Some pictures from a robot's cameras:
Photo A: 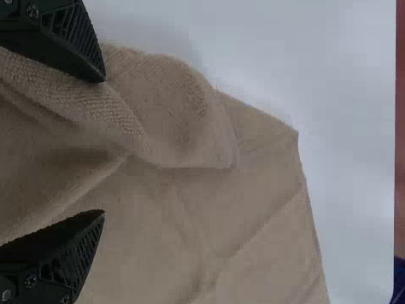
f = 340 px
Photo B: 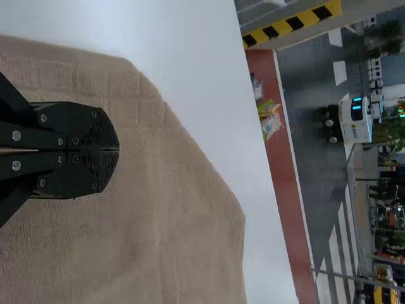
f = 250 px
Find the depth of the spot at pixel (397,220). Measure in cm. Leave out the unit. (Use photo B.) 748.8
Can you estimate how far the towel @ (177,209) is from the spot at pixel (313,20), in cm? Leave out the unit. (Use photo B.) 194.7
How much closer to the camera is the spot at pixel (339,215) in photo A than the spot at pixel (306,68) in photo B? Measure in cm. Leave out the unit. 333.3
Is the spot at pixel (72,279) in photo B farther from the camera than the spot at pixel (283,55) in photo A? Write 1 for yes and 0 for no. 0
